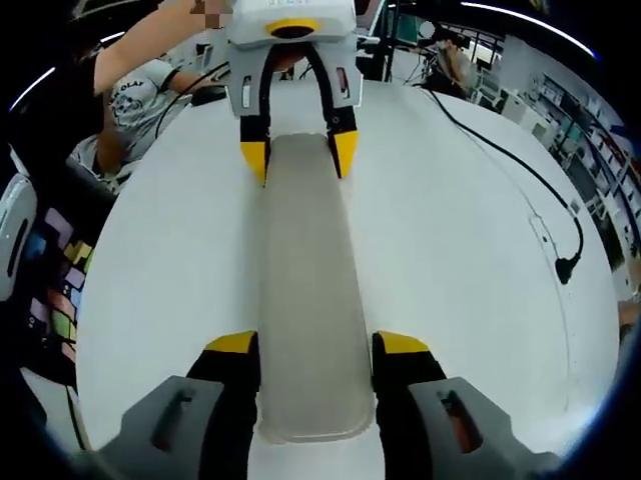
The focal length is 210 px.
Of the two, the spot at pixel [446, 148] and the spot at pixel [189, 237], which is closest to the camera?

spot at pixel [189, 237]

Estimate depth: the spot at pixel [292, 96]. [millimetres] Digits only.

321

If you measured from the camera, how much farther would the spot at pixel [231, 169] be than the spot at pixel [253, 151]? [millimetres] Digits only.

46

